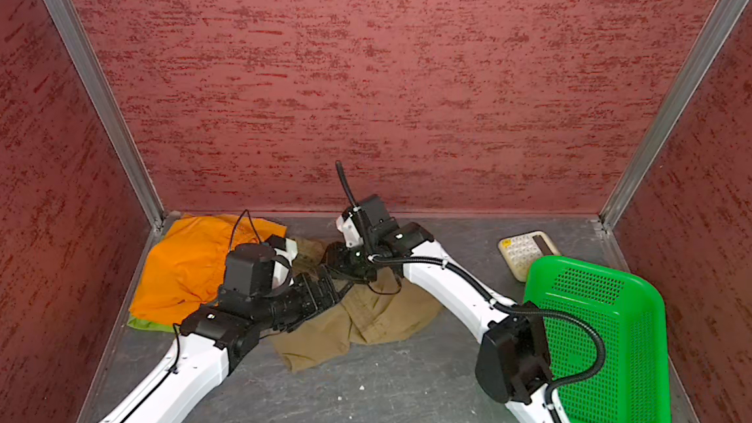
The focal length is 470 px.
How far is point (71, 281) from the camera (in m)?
0.92
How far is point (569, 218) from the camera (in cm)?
125.8
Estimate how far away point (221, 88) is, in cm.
100.7
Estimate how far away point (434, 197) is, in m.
1.25
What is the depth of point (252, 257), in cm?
62.7
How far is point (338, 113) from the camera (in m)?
1.05
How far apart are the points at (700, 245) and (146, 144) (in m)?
1.23
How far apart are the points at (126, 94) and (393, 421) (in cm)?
87.6
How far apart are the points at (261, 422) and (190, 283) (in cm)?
34.1
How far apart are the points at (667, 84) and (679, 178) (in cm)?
20.2
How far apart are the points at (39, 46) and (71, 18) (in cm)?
8.9
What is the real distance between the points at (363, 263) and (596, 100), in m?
0.64
